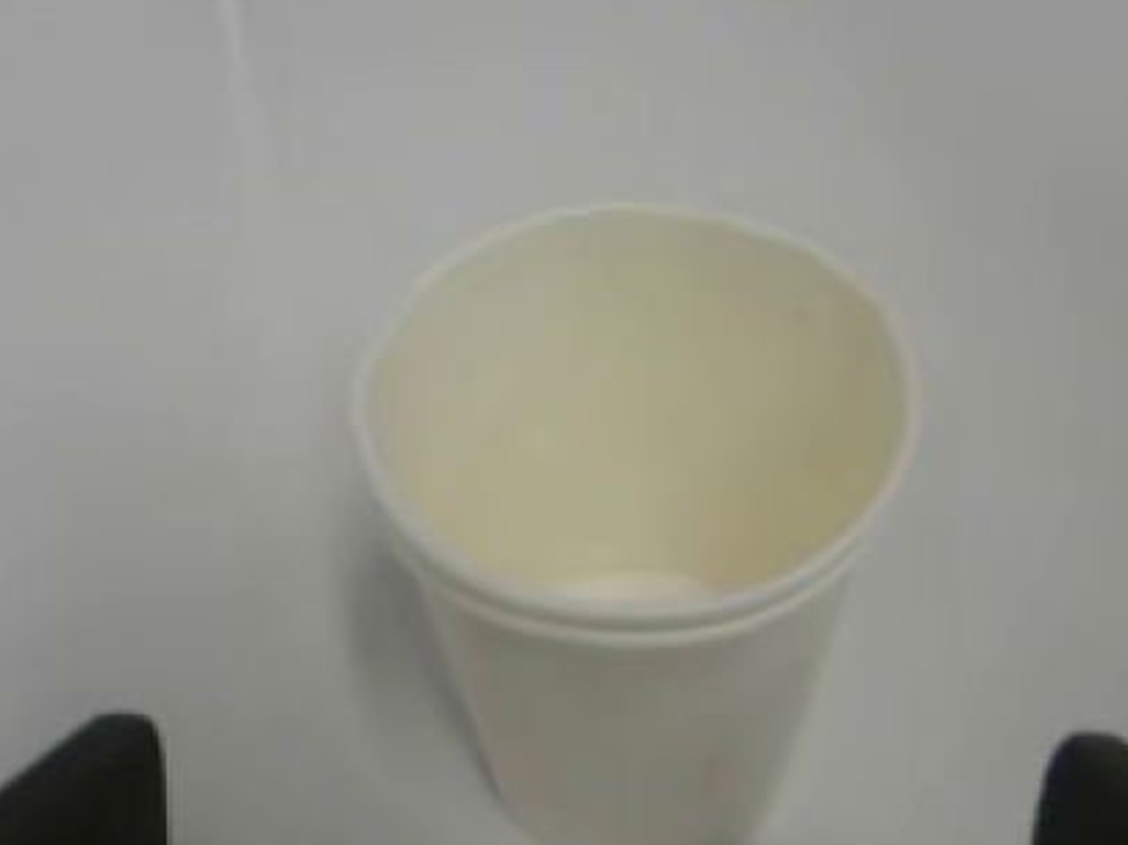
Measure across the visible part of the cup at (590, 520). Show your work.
Physical span ≈ 8.8 cm
Edge pixels: (491, 768), (711, 218)
Span in the image = √((711 − 491)² + (768 − 218)²) = 592 px
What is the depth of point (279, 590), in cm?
25.3
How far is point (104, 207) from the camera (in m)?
0.337
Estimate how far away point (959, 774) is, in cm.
22.2
